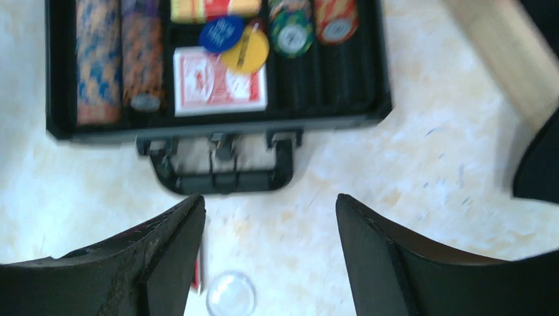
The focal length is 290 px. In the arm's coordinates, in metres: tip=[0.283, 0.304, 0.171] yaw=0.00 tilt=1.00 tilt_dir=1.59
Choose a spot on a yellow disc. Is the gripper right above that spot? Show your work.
Yellow disc: at (243, 58)
Spot straight below the gripper: (279, 198)
Error right in the image ≈ -0.034 m
Error up in the image ≈ 0.136 m
Image right, in the arm's axes = (cos(yaw), sin(yaw)) = (cos(0.00), sin(0.00)) = (1.000, 0.000)
Image up, in the arm's axes = (-sin(yaw), cos(yaw)) = (0.000, 1.000)
Move = error right · image right + error up · image up = -0.034 · (1.000, 0.000) + 0.136 · (0.000, 1.000) = (-0.034, 0.136) m
Target = tip + move = (0.283, 0.304) + (-0.034, 0.136) = (0.249, 0.440) m
Length of the move = √((-0.034)² + 0.136²) = 0.140 m
Lined up (within 0.02 m)? 0.140 ≥ 0.02, so no
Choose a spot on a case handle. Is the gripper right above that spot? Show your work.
Case handle: at (233, 181)
Spot straight below the gripper: (279, 198)
Error right in the image ≈ -0.044 m
Error up in the image ≈ 0.017 m
Image right, in the arm's axes = (cos(yaw), sin(yaw)) = (cos(0.00), sin(0.00)) = (1.000, 0.000)
Image up, in the arm's axes = (-sin(yaw), cos(yaw)) = (0.000, 1.000)
Move = error right · image right + error up · image up = -0.044 · (1.000, 0.000) + 0.017 · (0.000, 1.000) = (-0.044, 0.017) m
Target = tip + move = (0.283, 0.304) + (-0.044, 0.017) = (0.239, 0.321) m
Length of the move = √((-0.044)² + 0.017²) = 0.047 m
Lined up (within 0.02 m)? 0.047 ≥ 0.02, so no
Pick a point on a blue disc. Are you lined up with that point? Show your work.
Blue disc: at (222, 31)
Spot straight below the gripper: (279, 198)
Error right in the image ≈ -0.055 m
Error up in the image ≈ 0.164 m
Image right, in the arm's axes = (cos(yaw), sin(yaw)) = (cos(0.00), sin(0.00)) = (1.000, 0.000)
Image up, in the arm's axes = (-sin(yaw), cos(yaw)) = (0.000, 1.000)
Move = error right · image right + error up · image up = -0.055 · (1.000, 0.000) + 0.164 · (0.000, 1.000) = (-0.055, 0.164) m
Target = tip + move = (0.283, 0.304) + (-0.055, 0.164) = (0.228, 0.468) m
Length of the move = √((-0.055)² + 0.164²) = 0.173 m
Lined up (within 0.02 m)? 0.173 ≥ 0.02, so no
